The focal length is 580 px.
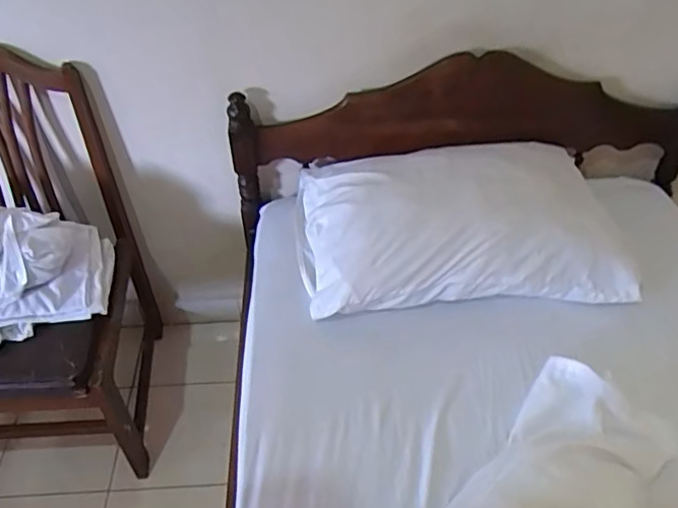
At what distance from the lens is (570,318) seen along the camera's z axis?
3.872 ft

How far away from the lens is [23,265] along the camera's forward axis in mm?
1245

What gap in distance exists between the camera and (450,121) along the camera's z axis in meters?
1.306

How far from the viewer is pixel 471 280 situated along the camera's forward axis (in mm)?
1132

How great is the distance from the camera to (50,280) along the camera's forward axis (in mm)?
1285

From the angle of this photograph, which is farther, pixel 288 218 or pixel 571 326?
pixel 288 218

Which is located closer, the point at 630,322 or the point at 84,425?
the point at 630,322

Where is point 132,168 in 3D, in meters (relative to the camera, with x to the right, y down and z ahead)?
(-0.599, -0.249, 1.658)

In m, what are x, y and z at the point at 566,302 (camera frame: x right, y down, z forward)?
(0.459, 0.097, 1.170)

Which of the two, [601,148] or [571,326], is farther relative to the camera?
[601,148]

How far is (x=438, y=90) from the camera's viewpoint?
125.6 centimetres

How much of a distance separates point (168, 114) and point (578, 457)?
128.4 centimetres

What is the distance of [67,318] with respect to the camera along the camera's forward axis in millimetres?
1275

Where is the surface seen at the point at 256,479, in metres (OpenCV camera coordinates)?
(-0.135, 0.370, 0.943)

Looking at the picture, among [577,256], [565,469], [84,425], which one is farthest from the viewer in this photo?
[84,425]

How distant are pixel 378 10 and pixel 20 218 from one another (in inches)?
34.84

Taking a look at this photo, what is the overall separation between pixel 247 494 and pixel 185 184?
1.003 metres

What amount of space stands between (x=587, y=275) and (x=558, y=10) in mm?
544

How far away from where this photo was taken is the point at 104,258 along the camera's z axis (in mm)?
1422

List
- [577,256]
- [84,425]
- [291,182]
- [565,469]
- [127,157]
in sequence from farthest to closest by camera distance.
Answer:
[127,157] > [291,182] > [84,425] > [577,256] > [565,469]

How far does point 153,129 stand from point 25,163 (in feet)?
1.116

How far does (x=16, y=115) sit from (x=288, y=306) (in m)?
0.832

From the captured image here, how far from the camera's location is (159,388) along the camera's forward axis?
1733 mm
